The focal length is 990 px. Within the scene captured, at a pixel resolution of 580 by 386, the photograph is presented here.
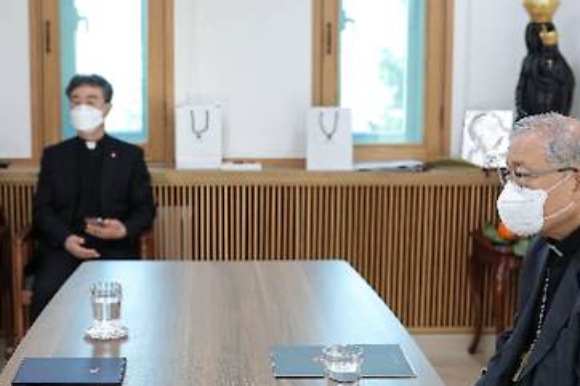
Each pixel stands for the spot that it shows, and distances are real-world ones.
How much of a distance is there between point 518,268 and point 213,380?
3.05m

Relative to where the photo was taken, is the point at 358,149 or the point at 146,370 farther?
the point at 358,149

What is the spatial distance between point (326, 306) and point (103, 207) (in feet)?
7.41

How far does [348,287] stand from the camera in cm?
314

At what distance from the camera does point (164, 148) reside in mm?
5448

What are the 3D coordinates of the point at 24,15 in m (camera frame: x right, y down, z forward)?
(-1.43, -0.96, 5.25)

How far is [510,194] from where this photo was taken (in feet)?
8.01

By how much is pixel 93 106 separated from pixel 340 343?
2731mm

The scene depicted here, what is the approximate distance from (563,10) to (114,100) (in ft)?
8.06

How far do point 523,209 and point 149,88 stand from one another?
3.35 m

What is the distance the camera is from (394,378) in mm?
2253

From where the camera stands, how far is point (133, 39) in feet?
17.7

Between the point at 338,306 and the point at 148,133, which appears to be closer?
the point at 338,306

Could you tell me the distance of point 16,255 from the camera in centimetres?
460

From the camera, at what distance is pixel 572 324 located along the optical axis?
7.26 ft

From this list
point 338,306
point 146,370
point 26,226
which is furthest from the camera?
point 26,226

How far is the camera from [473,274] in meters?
5.37

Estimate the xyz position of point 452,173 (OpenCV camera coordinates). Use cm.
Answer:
(86, -10, 529)

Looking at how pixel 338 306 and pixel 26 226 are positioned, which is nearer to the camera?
pixel 338 306

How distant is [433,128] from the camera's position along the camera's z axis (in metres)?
5.59

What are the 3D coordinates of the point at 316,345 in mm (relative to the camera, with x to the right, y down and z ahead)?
(65, 381, 2486)

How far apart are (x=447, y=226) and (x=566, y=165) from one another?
3.07 meters

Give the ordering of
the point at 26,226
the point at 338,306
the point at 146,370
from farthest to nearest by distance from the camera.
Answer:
the point at 26,226 > the point at 338,306 > the point at 146,370
